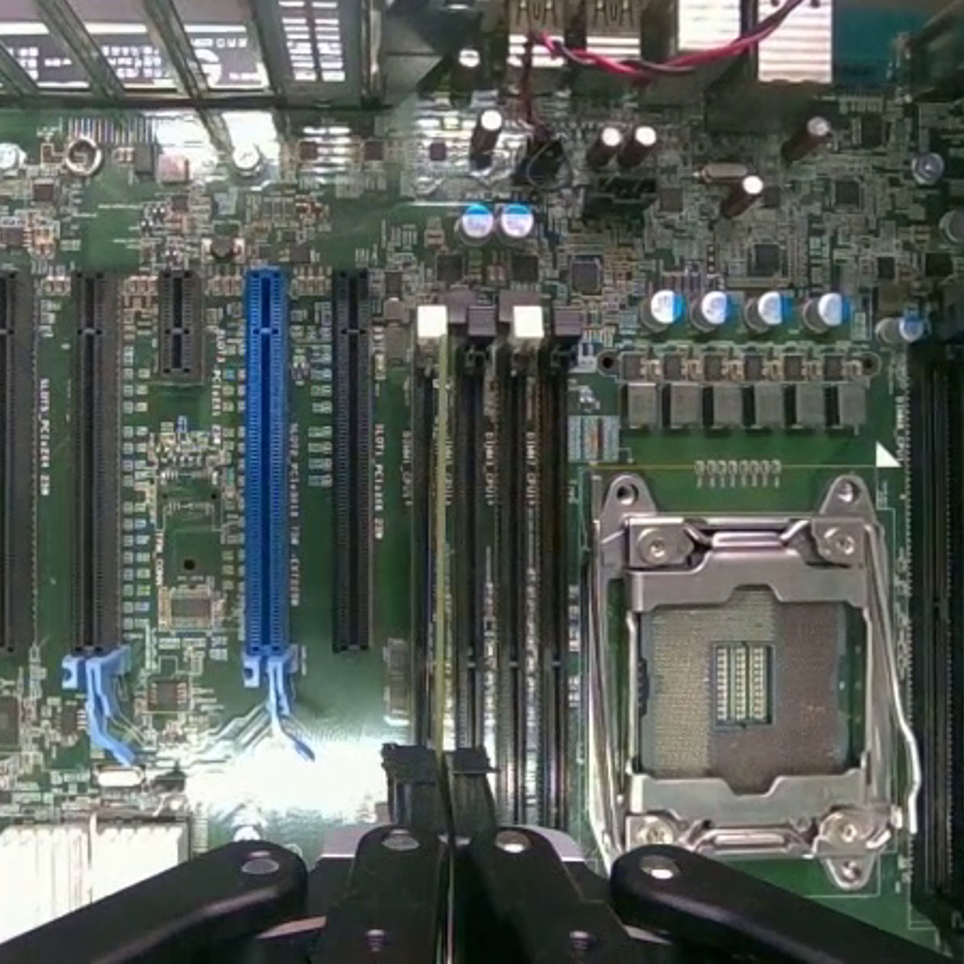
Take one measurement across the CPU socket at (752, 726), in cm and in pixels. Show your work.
Actual size ≈ 8.4 cm
Endpoints: (751, 854), (755, 514)
Size in the image = √((755 − 751)² + (854 − 514)²) = 340 px
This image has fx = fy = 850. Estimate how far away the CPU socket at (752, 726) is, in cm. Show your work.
Depth = focal length × actual size ÷ size in the image = 850 × 8.4 ÷ 340 = 21.0 cm
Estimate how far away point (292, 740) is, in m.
0.21
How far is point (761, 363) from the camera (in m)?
0.21
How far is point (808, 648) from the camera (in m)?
0.21
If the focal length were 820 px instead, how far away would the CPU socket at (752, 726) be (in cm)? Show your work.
Depth = focal length × actual size ÷ size in the image = 820 × 8.4 ÷ 340 = 20.3 cm
